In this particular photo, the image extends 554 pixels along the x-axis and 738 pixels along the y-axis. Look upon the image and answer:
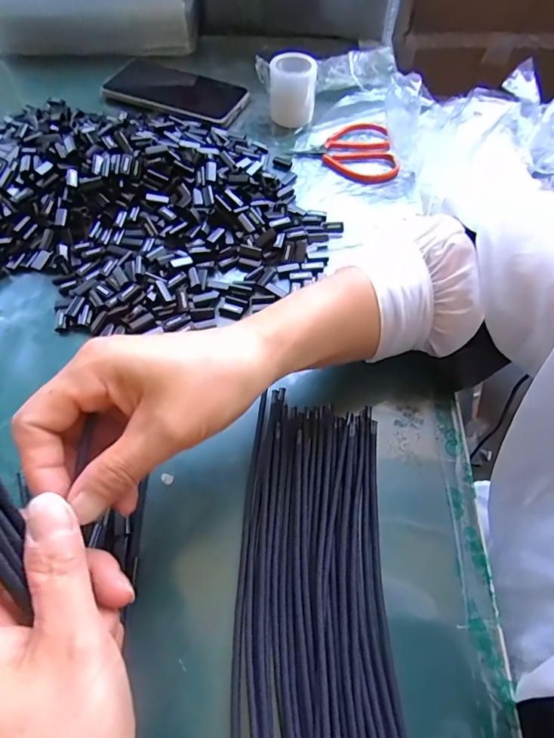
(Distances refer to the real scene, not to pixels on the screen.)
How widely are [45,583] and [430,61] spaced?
1.298 m

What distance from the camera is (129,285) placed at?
0.341m

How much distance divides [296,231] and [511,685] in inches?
13.56

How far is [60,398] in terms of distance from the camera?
0.593 feet

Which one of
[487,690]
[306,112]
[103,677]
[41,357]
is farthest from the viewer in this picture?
[306,112]

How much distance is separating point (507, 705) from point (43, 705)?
0.224 meters

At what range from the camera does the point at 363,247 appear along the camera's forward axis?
38.7cm

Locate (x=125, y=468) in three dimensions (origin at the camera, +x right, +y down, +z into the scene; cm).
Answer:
(-6.6, 4.3, 18.3)

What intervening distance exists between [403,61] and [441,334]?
1.097 meters

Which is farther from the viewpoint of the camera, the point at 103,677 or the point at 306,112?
the point at 306,112

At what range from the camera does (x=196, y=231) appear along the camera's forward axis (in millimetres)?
363

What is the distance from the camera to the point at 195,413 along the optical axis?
19.1 centimetres

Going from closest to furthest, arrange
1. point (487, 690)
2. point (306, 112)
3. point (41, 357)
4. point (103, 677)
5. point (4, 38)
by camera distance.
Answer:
1. point (103, 677)
2. point (487, 690)
3. point (41, 357)
4. point (306, 112)
5. point (4, 38)

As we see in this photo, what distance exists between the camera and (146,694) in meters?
0.243

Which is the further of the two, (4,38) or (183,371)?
(4,38)

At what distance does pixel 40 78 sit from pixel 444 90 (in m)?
1.009

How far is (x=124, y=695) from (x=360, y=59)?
23.52 inches

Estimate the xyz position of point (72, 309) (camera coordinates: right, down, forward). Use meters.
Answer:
(-0.164, -0.047, 0.337)

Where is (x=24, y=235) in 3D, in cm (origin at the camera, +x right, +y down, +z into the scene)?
(-22.2, -11.8, 37.1)

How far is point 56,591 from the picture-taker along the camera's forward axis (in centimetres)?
15.4

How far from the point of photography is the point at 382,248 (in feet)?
1.267

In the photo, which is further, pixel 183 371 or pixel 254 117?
pixel 254 117

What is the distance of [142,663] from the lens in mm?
255
